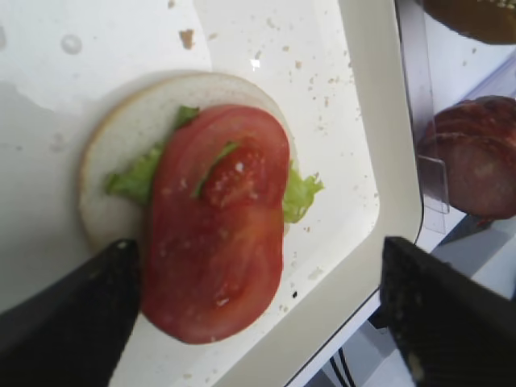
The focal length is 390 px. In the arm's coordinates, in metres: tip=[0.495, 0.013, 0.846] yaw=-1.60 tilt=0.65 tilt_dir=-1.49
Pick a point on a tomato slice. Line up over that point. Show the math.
Tomato slice: at (218, 233)
Going straight down, the gripper lands at: (215, 235)
Error right in the image ≈ 0.002 m
Error up in the image ≈ 0.000 m
Image right, in the arm's axes = (cos(yaw), sin(yaw)) = (cos(-1.60), sin(-1.60)) = (-0.029, -1.000)
Image up, in the arm's axes = (-sin(yaw), cos(yaw)) = (1.000, -0.029)
Move = error right · image right + error up · image up = 0.002 · (-0.029, -1.000) + 0.000 · (1.000, -0.029) = (0.000, -0.002) m
New position = tip + move = (0.495, 0.013) + (0.000, -0.002) = (0.495, 0.011) m
Length of the move = √(0.000² + (-0.002)²) = 0.002 m
Lined up already (within 0.02 m)? 0.002 < 0.02, so yes
